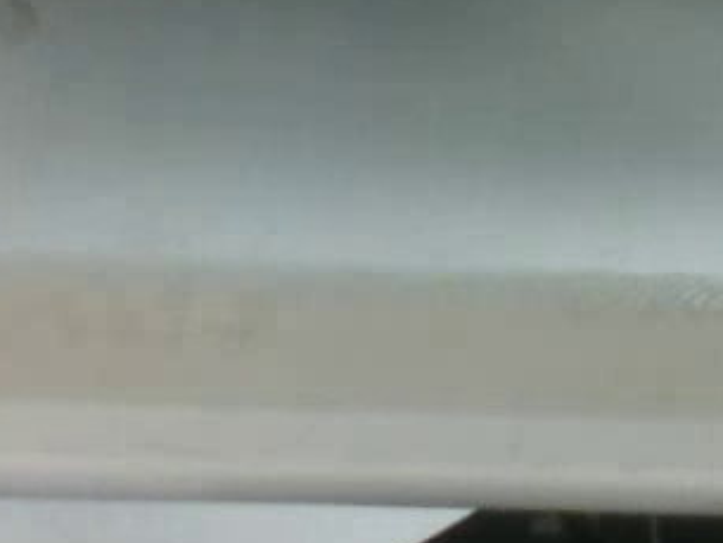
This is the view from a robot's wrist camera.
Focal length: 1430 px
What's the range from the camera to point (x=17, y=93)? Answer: 374 millimetres
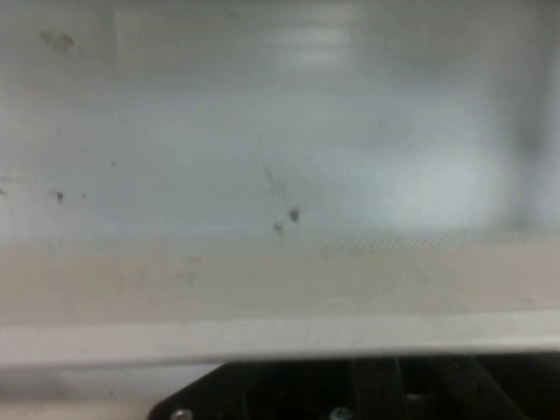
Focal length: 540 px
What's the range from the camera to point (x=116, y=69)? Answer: 310 millimetres
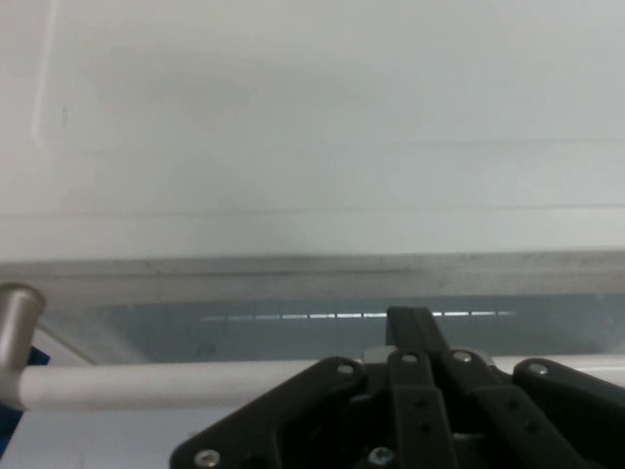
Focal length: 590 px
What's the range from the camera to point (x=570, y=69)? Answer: 286 millimetres
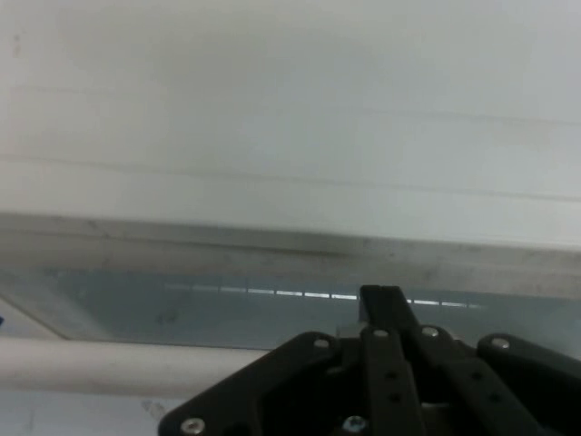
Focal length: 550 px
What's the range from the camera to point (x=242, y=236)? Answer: 208 millimetres
